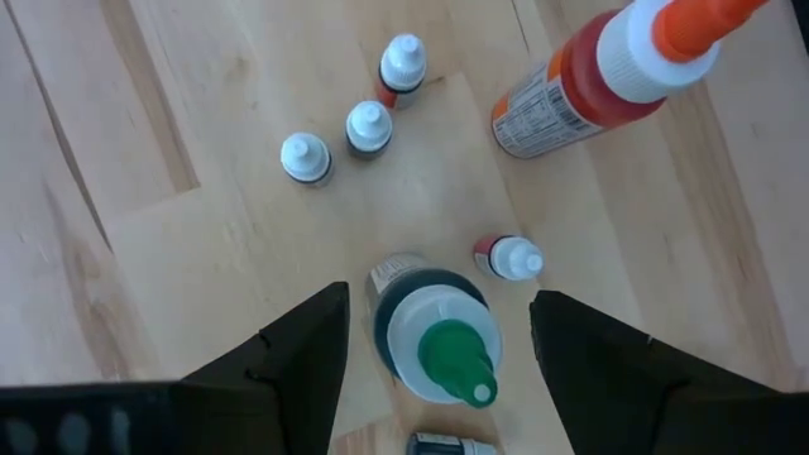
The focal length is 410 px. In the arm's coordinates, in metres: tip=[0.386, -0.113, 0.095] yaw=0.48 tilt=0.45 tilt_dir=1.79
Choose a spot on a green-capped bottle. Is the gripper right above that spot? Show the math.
Green-capped bottle: at (435, 341)
Going straight down, the gripper lands at: (445, 302)
Offset right in the picture ≈ -0.006 m
Offset up in the picture ≈ -0.007 m
Picture right, in the arm's axes = (cos(yaw), sin(yaw)) = (cos(0.48), sin(0.48)) = (0.887, 0.462)
Picture up, in the arm's axes = (-sin(yaw), cos(yaw)) = (-0.462, 0.887)
Move = offset right · picture right + offset up · picture up = -0.006 · (0.887, 0.462) + (-0.007) · (-0.462, 0.887) = (-0.002, -0.009) m
New position = tip + move = (0.386, -0.113) + (-0.002, -0.009) = (0.384, -0.122) m
Length of the move = √((-0.002)² + (-0.009)²) = 0.009 m
Lined up (within 0.02 m)? 0.009 < 0.02, so yes
